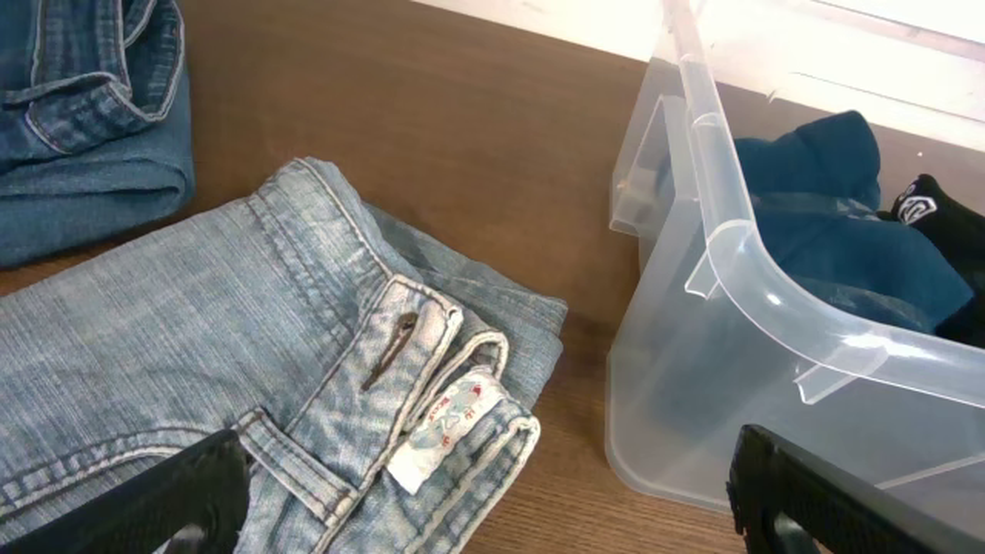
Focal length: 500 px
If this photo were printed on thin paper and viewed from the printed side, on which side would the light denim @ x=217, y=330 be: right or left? Left
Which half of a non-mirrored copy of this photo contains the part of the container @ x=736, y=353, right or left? Right
